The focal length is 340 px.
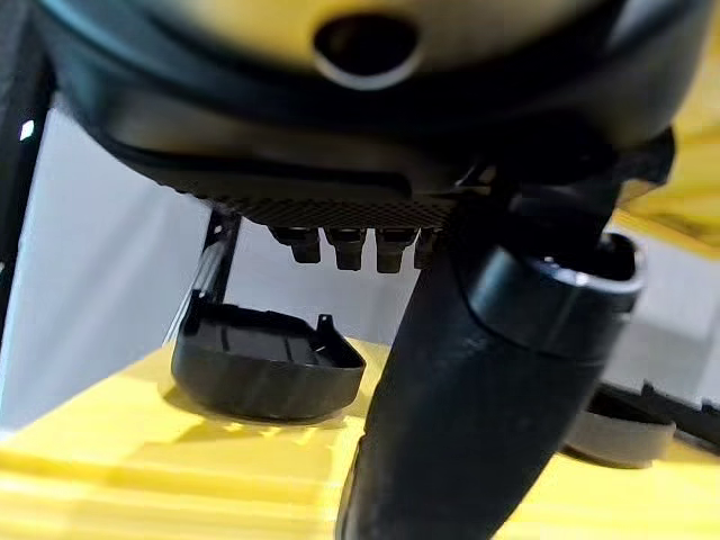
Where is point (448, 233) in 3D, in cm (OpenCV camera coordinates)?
(1.4, -1.0, 6.7)

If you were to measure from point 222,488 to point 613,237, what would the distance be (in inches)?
7.40

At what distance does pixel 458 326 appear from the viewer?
0.062 metres

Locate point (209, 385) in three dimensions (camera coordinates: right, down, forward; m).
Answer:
(-0.102, 0.061, 0.206)

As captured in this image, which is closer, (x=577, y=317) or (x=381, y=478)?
(x=577, y=317)

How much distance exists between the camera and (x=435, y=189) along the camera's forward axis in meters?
0.062

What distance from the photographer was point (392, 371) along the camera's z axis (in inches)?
2.97

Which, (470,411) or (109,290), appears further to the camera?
(109,290)

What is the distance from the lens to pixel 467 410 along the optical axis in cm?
6.5

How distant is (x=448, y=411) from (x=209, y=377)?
183mm

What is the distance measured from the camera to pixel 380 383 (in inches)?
3.11

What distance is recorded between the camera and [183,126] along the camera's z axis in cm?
5.3

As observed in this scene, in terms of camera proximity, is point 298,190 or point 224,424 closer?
point 298,190

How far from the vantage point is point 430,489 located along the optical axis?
0.071 m

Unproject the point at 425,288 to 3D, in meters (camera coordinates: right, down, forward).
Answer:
(0.010, 0.001, 0.071)

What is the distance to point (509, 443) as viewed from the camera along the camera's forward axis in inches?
2.55

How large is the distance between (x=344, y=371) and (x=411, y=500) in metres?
0.164

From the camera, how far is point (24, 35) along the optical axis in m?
0.161

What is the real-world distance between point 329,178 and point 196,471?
0.169 m

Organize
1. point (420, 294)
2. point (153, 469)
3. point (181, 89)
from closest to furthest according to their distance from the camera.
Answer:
point (181, 89) → point (420, 294) → point (153, 469)

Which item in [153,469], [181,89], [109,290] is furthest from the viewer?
[109,290]

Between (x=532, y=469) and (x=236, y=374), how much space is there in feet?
0.588
